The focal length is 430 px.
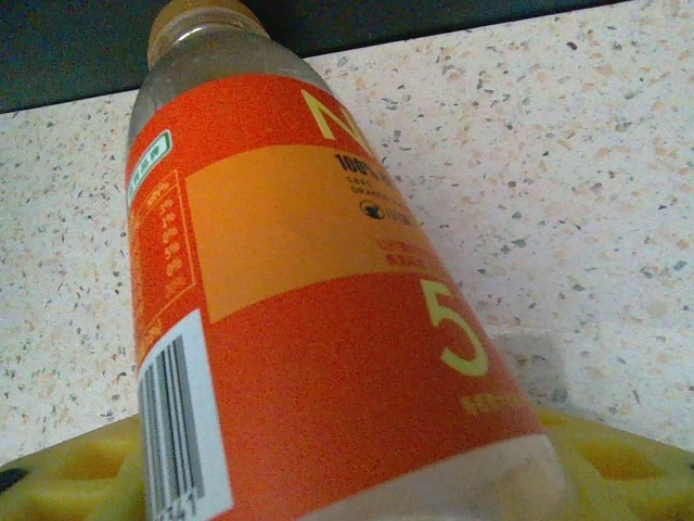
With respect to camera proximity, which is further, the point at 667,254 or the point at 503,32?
the point at 503,32

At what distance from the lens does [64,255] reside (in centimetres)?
17.2

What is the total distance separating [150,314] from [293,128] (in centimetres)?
3.8

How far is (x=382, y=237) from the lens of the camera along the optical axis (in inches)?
2.52

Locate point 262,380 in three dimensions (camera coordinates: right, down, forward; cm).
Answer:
(-1.0, 1.3, 5.0)

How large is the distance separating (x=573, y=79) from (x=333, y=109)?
82mm

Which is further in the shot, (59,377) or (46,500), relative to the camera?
(59,377)

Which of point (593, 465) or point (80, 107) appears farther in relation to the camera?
point (80, 107)

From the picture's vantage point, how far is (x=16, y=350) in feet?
0.551

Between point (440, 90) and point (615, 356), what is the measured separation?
0.299 feet

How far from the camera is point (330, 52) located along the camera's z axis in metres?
0.152

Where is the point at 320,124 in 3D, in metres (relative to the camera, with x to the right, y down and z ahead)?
(-0.005, -0.025, 0.077)

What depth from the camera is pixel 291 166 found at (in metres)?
0.068

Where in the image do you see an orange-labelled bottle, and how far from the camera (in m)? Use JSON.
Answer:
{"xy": [304, 282], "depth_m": 0.056}

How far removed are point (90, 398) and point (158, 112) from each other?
116 millimetres

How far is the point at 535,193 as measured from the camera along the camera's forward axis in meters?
0.117

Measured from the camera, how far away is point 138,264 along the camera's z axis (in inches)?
2.79

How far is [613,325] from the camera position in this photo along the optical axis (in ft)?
0.339
